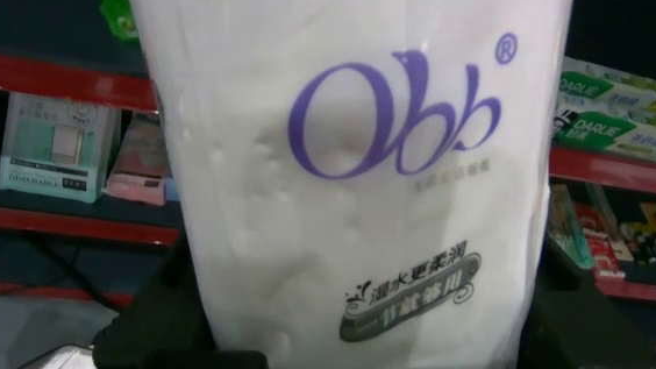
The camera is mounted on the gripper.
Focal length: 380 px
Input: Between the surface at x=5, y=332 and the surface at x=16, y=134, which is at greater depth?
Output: the surface at x=5, y=332
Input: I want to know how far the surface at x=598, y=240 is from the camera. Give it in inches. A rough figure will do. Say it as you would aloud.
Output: thirty-nine inches
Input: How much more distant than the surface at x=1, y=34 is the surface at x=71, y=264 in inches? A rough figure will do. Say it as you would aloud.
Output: twenty-four inches
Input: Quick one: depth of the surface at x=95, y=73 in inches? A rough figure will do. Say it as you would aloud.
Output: sixteen inches
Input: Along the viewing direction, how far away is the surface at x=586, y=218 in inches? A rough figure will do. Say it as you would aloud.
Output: thirty-nine inches
